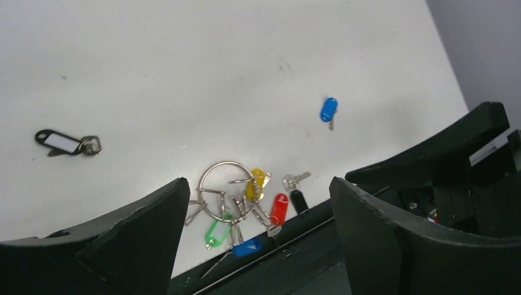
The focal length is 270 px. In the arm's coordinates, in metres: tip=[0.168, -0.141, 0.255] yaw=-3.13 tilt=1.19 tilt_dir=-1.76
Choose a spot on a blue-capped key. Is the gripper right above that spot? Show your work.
Blue-capped key: pixel (250, 247)
Where the gripper would land: (185, 205)
Error right in the image ≈ 0.093 m
Error up in the image ≈ -0.054 m
Image right, in the arm's axes = (cos(yaw), sin(yaw)) = (cos(-3.13), sin(-3.13)) = (-1.000, -0.012)
Image up, in the arm's axes = (-sin(yaw), cos(yaw)) = (0.012, -1.000)
Move = error right × image right + error up × image up = 0.093 × (-1.000, -0.012) + (-0.054) × (0.012, -1.000) = (-0.094, 0.053) m
Goal = tip + move = (0.168, -0.141) + (-0.094, 0.053) = (0.074, -0.088) m
Length of the move = √((-0.094)² + 0.053²) = 0.108 m
Lined up (within 0.02 m)? 0.108 ≥ 0.02, so no
